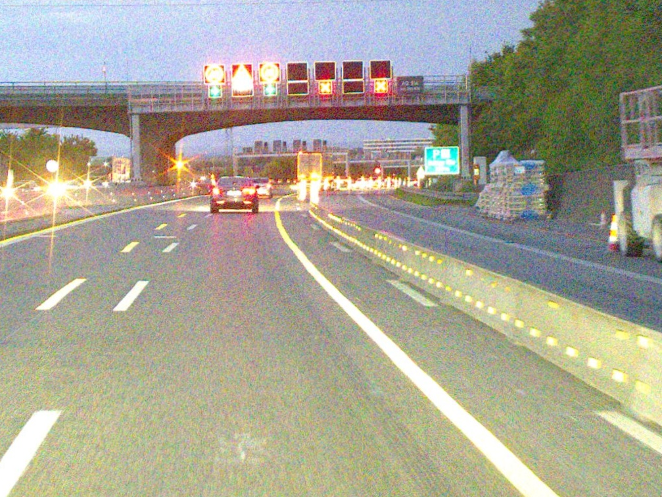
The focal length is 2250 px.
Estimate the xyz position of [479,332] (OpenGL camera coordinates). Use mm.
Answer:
(1415, -795, -21548)

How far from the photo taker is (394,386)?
52.7 feet

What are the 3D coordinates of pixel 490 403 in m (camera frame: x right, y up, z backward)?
(1.06, -1.02, -15.01)

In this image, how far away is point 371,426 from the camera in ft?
44.7

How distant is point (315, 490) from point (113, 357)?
25.6 ft

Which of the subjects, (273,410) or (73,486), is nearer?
(73,486)

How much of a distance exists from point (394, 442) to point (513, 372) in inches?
182

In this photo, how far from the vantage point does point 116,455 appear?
480 inches

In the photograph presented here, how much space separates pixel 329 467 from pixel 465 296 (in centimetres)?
1429

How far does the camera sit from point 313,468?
11745mm

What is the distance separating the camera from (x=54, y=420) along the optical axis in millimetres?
13816

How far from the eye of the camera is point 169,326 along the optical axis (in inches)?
875

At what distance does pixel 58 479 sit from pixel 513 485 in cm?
226

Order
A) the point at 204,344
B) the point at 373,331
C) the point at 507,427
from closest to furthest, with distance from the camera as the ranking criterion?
the point at 507,427 < the point at 204,344 < the point at 373,331

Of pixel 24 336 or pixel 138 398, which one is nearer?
pixel 138 398

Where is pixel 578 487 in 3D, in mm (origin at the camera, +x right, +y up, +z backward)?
(1203, -1149, -11031)

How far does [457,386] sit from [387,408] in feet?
4.62

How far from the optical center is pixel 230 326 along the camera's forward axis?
876 inches

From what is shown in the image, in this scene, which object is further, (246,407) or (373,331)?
(373,331)

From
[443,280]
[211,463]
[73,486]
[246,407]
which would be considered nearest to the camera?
[73,486]

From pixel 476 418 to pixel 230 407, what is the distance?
65.3 inches

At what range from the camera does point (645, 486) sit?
11062 mm

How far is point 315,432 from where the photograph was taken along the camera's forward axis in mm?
13327
